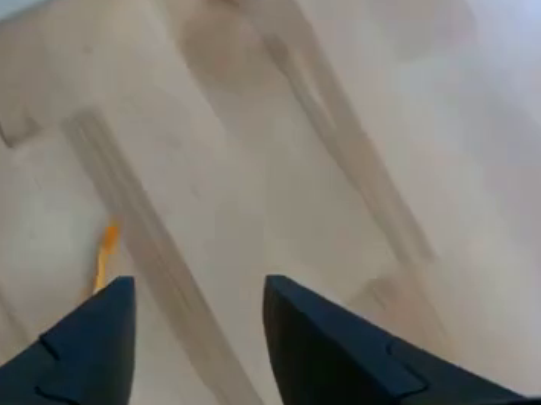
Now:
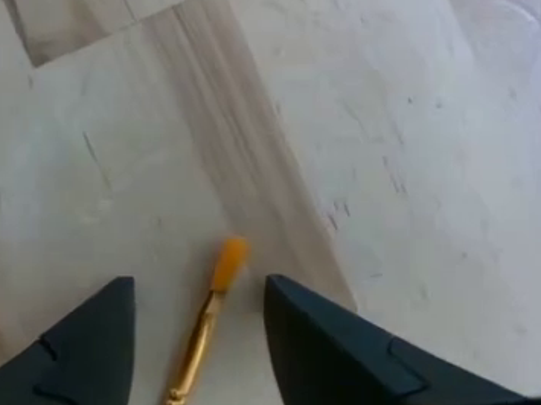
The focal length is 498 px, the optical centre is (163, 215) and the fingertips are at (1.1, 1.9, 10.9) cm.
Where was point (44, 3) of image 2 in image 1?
[12, 117]
